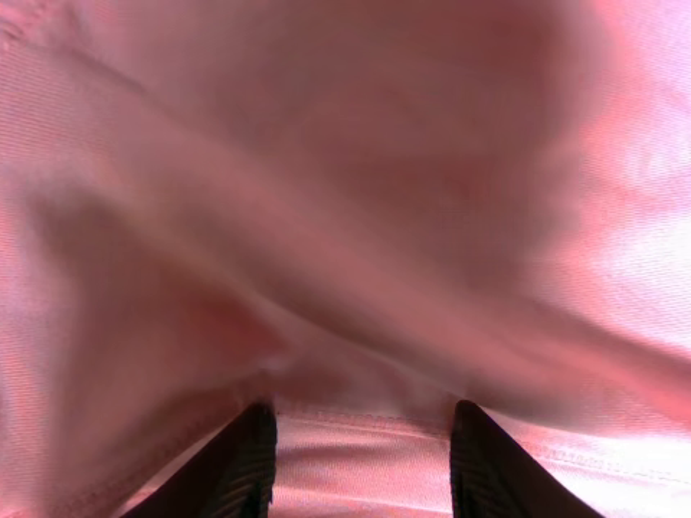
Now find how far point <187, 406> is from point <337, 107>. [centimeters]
6.5
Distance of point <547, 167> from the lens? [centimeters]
8.8
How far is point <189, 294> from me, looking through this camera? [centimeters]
8.9
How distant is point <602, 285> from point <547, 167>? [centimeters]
2.8
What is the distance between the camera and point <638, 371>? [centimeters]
10.1
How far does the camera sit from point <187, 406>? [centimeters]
9.3
